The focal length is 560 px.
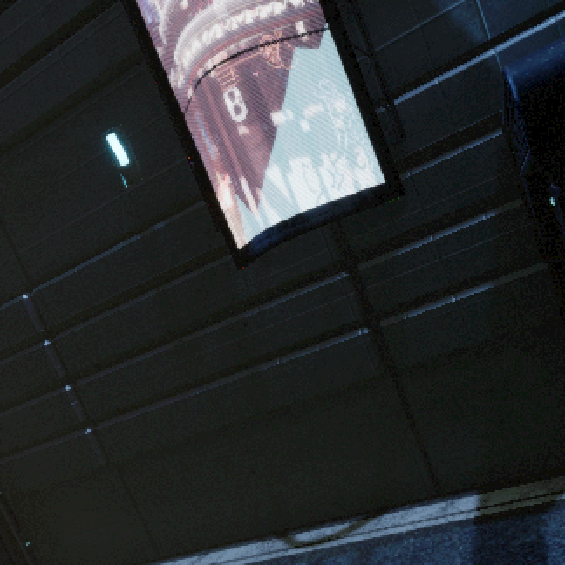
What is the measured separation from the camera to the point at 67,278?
10.5 metres

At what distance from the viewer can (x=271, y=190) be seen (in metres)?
8.90

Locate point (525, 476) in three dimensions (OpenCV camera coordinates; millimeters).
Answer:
(3830, 3054, 8179)

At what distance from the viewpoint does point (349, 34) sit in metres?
8.46

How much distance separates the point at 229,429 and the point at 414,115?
19.5 ft

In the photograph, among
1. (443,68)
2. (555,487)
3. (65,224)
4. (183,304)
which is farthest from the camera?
(65,224)

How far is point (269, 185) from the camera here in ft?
29.2

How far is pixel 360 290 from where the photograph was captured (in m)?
8.88

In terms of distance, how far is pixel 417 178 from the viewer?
8089 millimetres

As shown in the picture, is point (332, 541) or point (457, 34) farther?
point (332, 541)

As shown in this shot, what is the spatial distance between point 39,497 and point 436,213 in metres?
10.1

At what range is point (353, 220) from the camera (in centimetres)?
848

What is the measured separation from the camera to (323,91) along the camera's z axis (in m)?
8.67

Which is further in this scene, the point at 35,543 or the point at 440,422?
the point at 35,543

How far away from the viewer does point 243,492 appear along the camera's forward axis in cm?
995

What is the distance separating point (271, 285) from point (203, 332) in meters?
1.55

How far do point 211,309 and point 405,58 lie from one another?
15.5 feet

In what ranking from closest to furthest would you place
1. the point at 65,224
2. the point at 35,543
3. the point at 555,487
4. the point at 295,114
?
the point at 555,487 < the point at 295,114 < the point at 65,224 < the point at 35,543

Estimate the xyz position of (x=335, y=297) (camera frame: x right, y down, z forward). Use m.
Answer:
(0.84, 0.28, 8.69)

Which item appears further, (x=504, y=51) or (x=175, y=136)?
(x=175, y=136)

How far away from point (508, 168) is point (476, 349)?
2562mm

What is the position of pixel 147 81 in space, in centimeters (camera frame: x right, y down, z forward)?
(-211, -309, 969)

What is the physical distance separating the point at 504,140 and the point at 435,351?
118 inches
